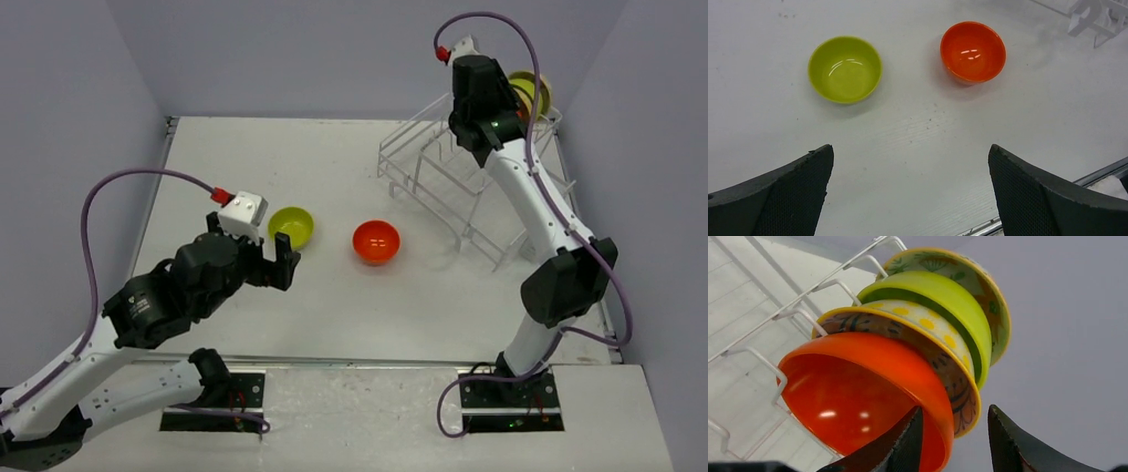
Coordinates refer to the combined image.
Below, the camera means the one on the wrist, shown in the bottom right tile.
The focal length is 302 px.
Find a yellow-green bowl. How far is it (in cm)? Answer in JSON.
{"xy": [937, 301], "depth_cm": 18.5}
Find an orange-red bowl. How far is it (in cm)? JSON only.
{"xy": [853, 400], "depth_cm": 21.5}
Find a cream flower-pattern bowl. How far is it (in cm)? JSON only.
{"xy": [937, 343], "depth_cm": 16.1}
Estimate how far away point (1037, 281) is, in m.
0.48
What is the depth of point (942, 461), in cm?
17.9
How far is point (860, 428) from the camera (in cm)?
21.6
